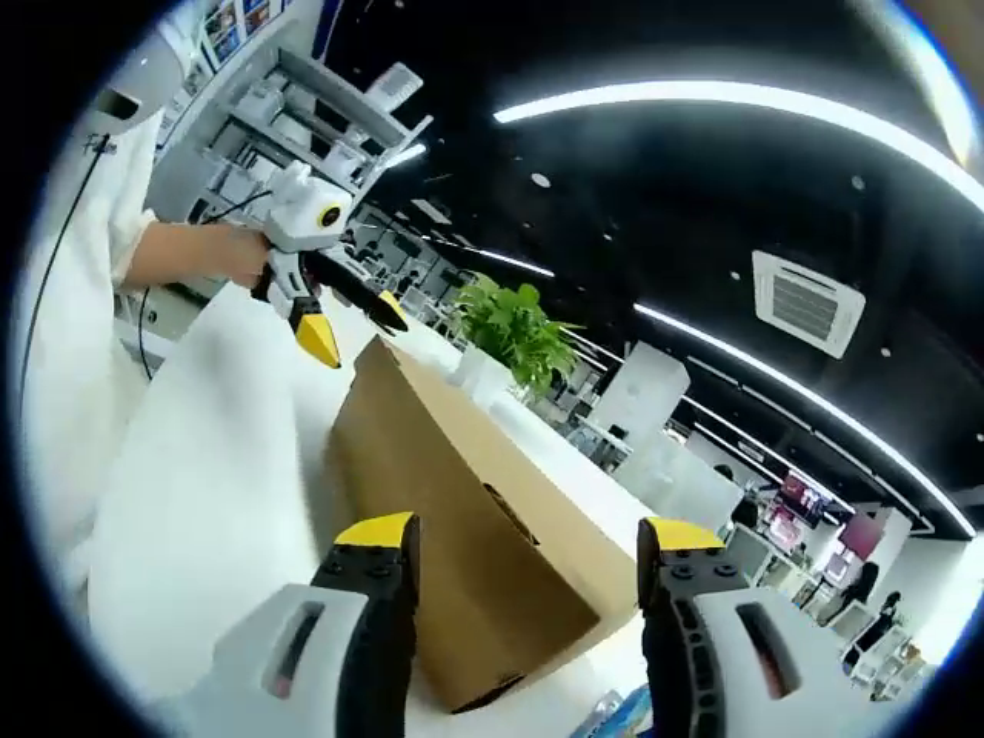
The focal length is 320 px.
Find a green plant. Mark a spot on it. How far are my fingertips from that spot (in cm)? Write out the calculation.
Where the fingertips would meet: at (544, 505), depth ≈ 12.8 cm
Green plant: at (503, 322), depth ≈ 77.7 cm
Forward = object depth − fingertip depth = 77.7 − 12.8 = 64.9 cm
Right of the fingertips ≈ -4.4 cm
Down from the fingertips ≈ -18.1 cm
Straight-line distance = √(forward² + right² + down²) = √(64.9² + (-4.4)² + (-18.1)²) = 67.5 cm
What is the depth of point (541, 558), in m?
0.110
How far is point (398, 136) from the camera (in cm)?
165.7
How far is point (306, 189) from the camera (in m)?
0.205
